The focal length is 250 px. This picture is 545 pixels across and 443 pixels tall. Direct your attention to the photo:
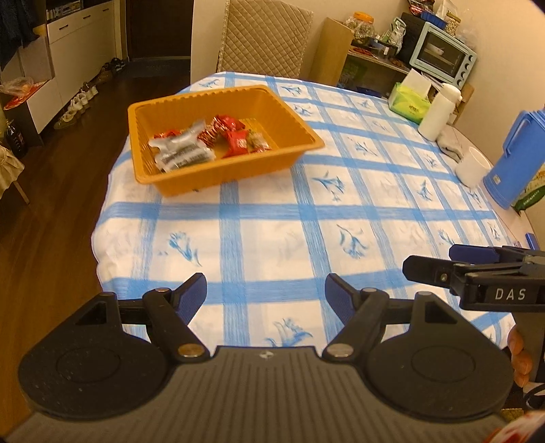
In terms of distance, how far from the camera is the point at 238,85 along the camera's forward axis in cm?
59.4

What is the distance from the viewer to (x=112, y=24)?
1.83 meters

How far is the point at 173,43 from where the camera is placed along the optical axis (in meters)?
2.35

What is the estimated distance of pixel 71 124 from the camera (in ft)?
5.02

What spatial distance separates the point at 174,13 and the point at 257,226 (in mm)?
3016

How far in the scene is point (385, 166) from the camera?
482mm

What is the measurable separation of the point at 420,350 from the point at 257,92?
50.0 cm

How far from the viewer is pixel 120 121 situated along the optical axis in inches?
64.21

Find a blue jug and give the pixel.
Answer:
[514, 160]

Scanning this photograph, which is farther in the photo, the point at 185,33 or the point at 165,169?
the point at 185,33

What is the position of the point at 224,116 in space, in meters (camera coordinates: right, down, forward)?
(-0.076, -0.183, 0.439)

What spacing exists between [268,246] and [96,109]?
2.24 m

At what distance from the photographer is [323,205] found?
0.38 metres

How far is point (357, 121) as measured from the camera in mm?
581

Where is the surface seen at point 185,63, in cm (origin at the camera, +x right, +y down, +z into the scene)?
(-93.6, -175.9, 244.4)

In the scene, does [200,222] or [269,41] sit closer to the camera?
[200,222]

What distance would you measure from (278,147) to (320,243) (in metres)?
0.20

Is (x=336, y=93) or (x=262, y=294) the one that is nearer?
(x=262, y=294)
